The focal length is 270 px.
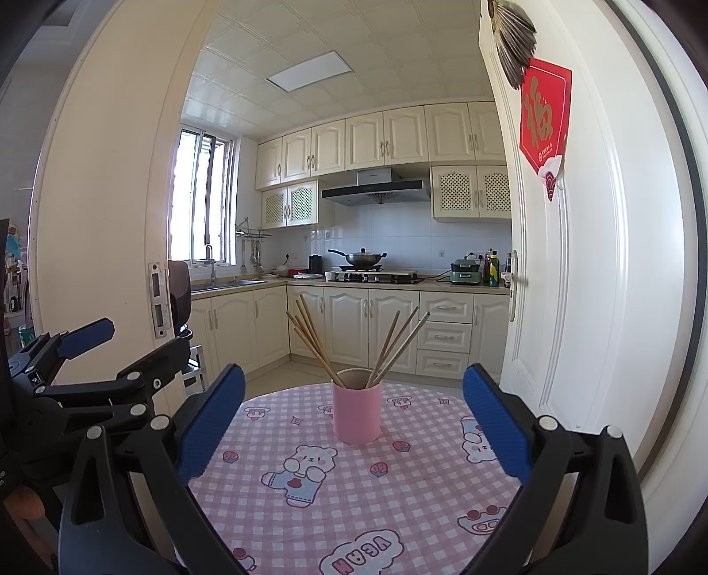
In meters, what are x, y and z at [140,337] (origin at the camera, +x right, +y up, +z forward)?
(-0.383, -0.090, 0.378)

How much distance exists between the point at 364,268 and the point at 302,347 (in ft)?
3.032

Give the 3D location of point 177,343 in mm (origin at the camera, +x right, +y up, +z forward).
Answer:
(-99, -32, 129)

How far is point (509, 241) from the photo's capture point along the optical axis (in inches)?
81.33

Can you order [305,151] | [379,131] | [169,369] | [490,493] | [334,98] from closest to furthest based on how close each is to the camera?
[169,369]
[490,493]
[334,98]
[379,131]
[305,151]

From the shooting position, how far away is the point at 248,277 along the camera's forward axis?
2.689 m

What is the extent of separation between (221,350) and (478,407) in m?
2.005

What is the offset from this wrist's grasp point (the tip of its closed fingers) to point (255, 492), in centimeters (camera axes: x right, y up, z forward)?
(-13.1, -23.8, 14.5)

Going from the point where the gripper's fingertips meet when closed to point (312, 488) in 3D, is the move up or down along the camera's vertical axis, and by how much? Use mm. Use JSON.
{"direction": "down", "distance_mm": 235}

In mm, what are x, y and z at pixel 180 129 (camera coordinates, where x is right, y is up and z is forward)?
(-1601, 1474, 1851)

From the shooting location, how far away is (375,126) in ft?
6.898

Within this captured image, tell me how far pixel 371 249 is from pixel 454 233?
0.812 metres

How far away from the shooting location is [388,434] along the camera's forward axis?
0.426m

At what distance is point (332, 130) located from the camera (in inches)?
89.51

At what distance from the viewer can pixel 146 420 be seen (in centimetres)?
7.0

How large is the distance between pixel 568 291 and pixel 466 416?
1.123 feet

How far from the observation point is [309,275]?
2643 millimetres

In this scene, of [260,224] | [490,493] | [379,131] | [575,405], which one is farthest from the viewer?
[260,224]

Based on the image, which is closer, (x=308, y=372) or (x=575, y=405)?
(x=575, y=405)

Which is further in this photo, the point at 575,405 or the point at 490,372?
the point at 490,372

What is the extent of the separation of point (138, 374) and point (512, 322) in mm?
1015

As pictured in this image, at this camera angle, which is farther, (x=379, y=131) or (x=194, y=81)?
(x=379, y=131)

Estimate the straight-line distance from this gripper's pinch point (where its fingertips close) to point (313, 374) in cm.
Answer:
225.2

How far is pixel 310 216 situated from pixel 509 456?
2.676 m

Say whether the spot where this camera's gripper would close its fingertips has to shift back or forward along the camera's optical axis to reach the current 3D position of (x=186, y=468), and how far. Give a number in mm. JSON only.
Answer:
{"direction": "back", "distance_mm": 72}

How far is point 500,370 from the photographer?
174.8cm

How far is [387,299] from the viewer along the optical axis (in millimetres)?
2081
